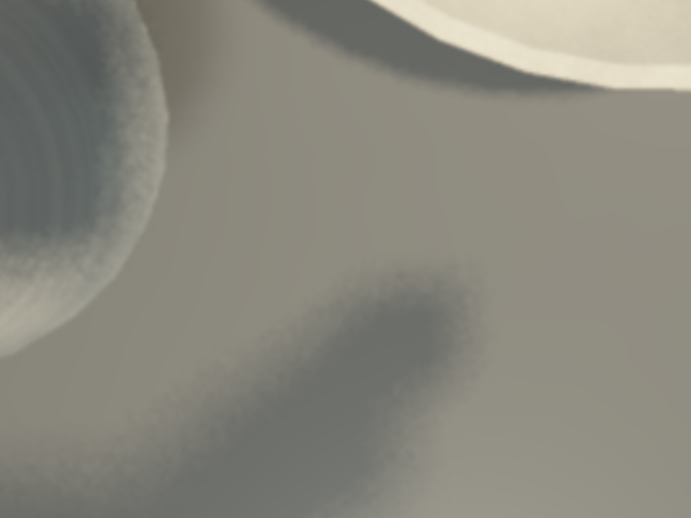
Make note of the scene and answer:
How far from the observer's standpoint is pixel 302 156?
0.25 m

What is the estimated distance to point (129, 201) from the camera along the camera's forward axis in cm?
20.8

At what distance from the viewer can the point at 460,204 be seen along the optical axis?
0.833 ft

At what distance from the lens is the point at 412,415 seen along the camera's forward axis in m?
0.27
